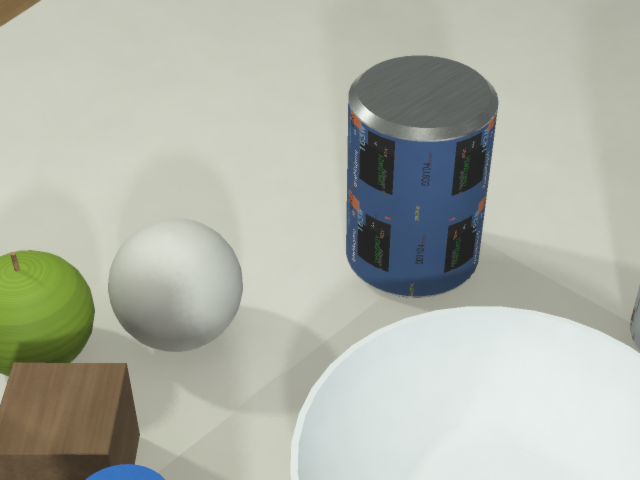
<question>How long is the can seen at (418, 173) in actual size?
A: 20.8 inches
B: 12.9 inches
C: 4.9 inches
D: 8.0 inches</question>
<answer>C</answer>
<question>The can seen at (418, 173): how wide?
A: 2.8 inches
B: 5.3 inches</question>
<answer>A</answer>
<question>Estimate how far from the lens the can seen at (418, 173) is.
A: 19.6 inches
B: 42.1 inches</question>
<answer>A</answer>
<question>I'm curious how wide the ball seen at (175, 285) is.
A: 2.5 inches
B: 5.6 inches</question>
<answer>A</answer>
